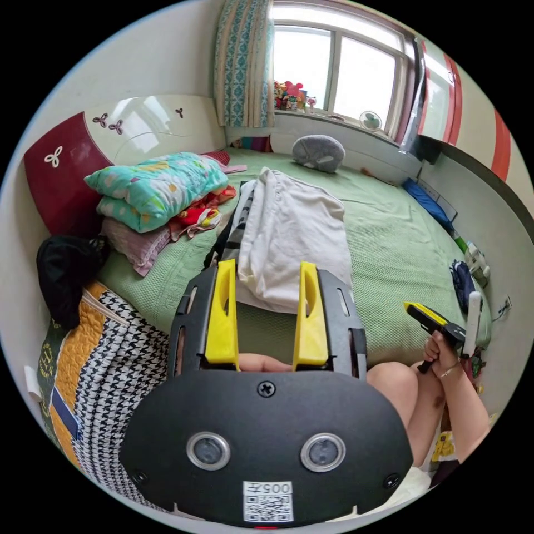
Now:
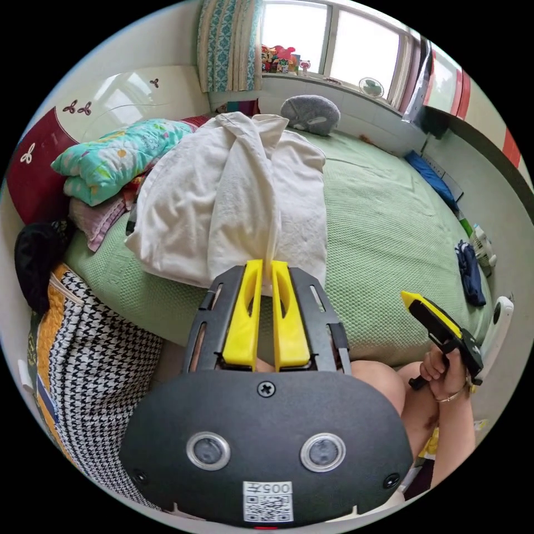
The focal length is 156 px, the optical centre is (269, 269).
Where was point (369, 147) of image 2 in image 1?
[369, 180]
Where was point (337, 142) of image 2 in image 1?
[343, 179]
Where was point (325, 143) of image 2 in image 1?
[333, 182]
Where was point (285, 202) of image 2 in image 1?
[327, 251]
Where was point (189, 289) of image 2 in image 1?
[251, 314]
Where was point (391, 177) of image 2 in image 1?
[391, 210]
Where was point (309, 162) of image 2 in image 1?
[334, 213]
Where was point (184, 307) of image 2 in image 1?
[247, 328]
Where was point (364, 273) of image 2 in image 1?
[376, 297]
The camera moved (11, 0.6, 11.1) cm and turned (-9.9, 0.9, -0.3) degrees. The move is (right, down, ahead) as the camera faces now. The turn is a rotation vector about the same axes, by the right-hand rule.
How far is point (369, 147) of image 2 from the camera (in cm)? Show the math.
Match in image 1: (369, 180)
Lens distortion: too large to triangulate
Depth by eye: about 99.0 cm
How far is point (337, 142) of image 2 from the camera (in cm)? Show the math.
Match in image 1: (343, 179)
Lens distortion: too large to triangulate
Depth by eye: about 90.6 cm
